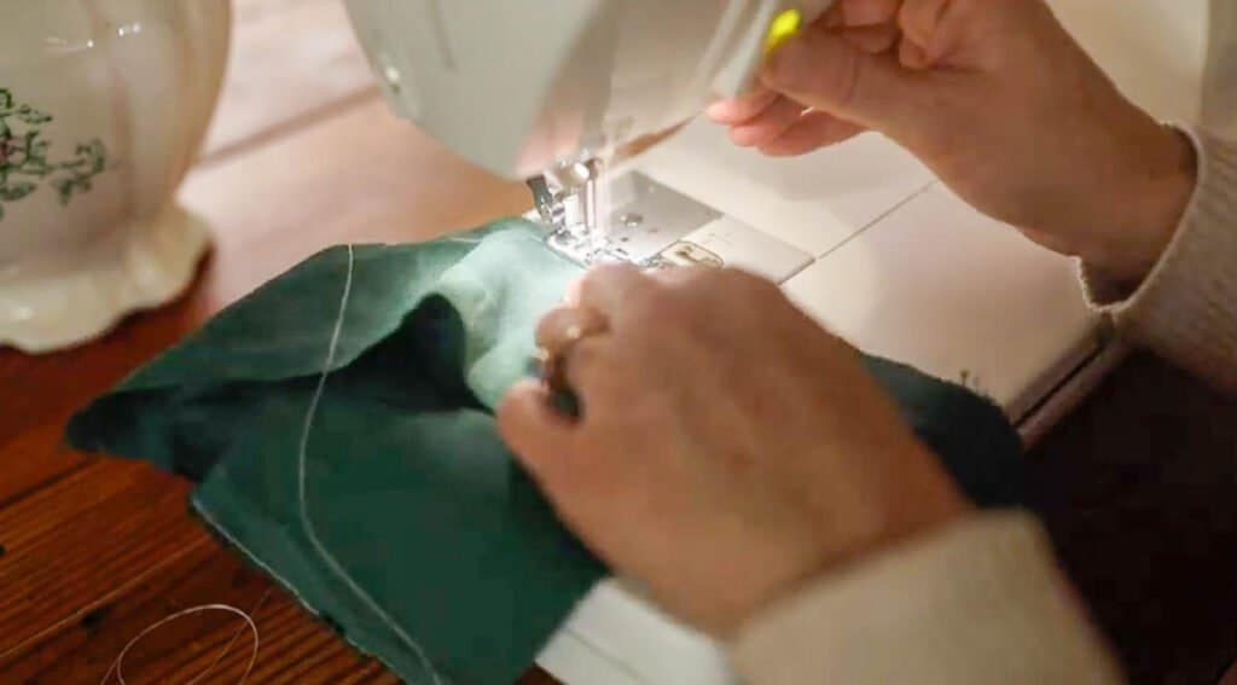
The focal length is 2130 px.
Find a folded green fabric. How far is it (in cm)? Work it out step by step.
Position in the image: (417, 442)
Edge pixels: (68, 428), (1018, 480)
Span in the image = √((1018 - 68)² + (480 - 428)²) = 951 px
True span ≈ 33.0 cm
Depth = focal length · true span / span in the image = 2130 · 33.0 / 951 = 73.9 cm
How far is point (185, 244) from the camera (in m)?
0.998
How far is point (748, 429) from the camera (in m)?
0.680
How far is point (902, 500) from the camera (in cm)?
66.5
